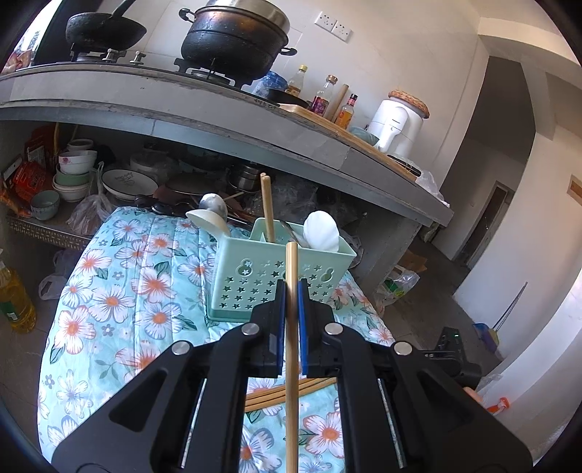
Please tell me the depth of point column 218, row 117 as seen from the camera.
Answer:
Roughly 31.4 cm.
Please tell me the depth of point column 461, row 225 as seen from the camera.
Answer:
Roughly 365.8 cm.
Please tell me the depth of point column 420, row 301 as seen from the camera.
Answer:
Roughly 172.2 cm.
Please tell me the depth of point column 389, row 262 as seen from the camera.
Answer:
Roughly 79.3 cm.
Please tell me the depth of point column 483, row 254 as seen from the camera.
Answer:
Roughly 188.8 cm.
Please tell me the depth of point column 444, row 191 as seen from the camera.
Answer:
Roughly 386.1 cm.
